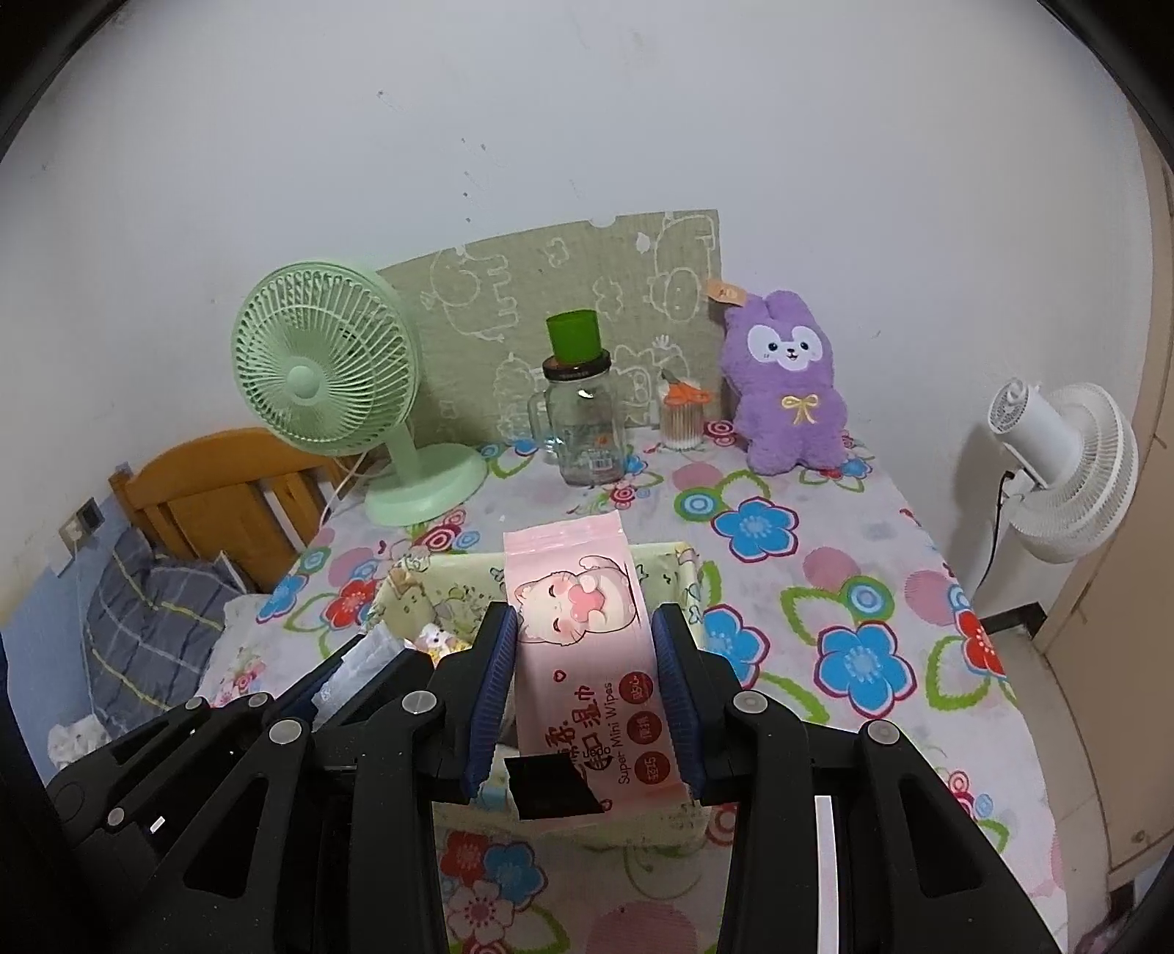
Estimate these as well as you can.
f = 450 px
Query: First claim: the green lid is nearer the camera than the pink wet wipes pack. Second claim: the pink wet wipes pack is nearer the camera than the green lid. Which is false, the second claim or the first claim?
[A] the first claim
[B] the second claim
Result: [A]
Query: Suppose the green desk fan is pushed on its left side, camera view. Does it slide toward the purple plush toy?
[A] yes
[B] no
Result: [A]
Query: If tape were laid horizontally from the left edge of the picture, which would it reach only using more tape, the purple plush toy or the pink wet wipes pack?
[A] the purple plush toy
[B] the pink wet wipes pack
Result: [A]
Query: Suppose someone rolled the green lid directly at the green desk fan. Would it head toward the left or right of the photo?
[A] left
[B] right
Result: [A]
